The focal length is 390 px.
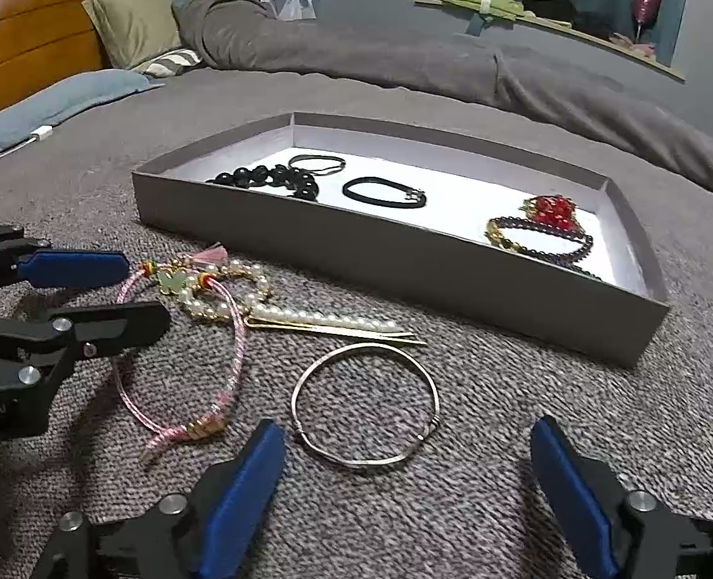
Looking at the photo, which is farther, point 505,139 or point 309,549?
point 505,139

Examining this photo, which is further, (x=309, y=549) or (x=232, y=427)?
(x=232, y=427)

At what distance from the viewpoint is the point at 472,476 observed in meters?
0.109

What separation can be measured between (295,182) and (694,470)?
27.9 centimetres

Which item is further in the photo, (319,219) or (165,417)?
(319,219)

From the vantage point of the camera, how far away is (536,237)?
22.7 cm

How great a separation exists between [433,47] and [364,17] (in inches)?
69.29

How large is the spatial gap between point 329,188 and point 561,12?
2.341m

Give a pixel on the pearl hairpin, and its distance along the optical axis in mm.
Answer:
[333, 322], 146 mm

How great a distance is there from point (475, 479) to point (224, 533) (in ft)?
0.256

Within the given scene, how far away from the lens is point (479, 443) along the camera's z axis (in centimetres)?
11.6

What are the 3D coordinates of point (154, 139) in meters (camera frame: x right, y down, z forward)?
(-0.257, -0.191, 0.420)

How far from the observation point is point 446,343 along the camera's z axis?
0.483 feet

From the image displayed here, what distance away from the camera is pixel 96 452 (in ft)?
0.361

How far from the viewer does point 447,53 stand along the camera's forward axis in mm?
730

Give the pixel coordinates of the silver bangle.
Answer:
(366, 408)

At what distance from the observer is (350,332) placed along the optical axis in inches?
5.72

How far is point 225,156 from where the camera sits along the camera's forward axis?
28.6cm

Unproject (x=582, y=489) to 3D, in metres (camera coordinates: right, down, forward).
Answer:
(0.049, 0.044, 0.068)
